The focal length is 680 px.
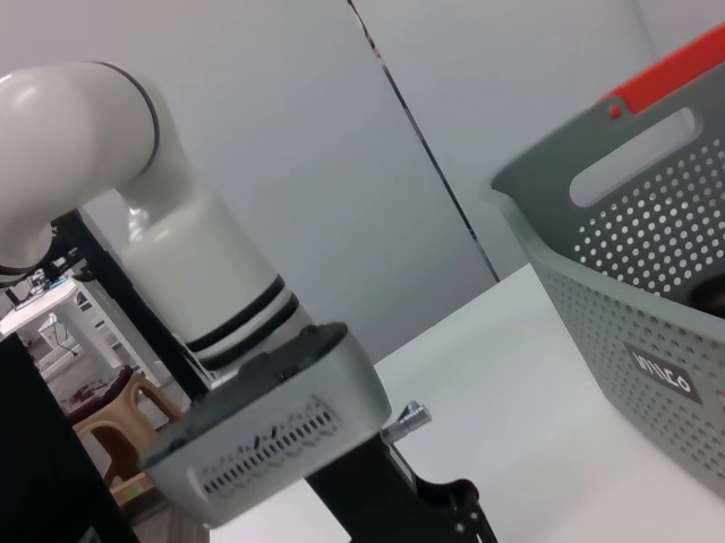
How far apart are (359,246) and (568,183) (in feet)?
1.308

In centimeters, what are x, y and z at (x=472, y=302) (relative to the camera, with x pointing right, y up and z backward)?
(12.0, -3.1, -79.4)

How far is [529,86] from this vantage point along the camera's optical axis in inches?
33.69

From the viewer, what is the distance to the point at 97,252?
1.188 meters

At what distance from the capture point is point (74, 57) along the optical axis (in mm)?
759

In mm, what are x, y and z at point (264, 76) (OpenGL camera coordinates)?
(-122, 232, -801)

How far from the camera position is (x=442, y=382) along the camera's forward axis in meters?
0.676

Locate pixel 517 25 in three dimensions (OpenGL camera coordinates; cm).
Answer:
(17.6, 30.0, -82.8)

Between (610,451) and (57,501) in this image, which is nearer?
(610,451)

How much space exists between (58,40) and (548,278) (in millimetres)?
601

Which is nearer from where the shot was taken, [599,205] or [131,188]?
[131,188]

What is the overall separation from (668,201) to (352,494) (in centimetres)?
35.0

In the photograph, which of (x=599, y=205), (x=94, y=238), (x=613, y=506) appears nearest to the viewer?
(x=613, y=506)

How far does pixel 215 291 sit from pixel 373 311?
558 millimetres

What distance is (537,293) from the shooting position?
2.394 feet

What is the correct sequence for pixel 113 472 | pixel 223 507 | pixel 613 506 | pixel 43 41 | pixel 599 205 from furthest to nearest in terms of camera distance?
1. pixel 113 472
2. pixel 43 41
3. pixel 599 205
4. pixel 613 506
5. pixel 223 507

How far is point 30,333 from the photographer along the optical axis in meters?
4.542

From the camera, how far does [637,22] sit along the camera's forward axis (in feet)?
2.744

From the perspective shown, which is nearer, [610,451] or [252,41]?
[610,451]

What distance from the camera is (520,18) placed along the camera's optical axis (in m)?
0.826

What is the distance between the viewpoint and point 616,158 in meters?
0.888

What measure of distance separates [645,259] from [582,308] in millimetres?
157

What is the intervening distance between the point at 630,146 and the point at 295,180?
0.432 m
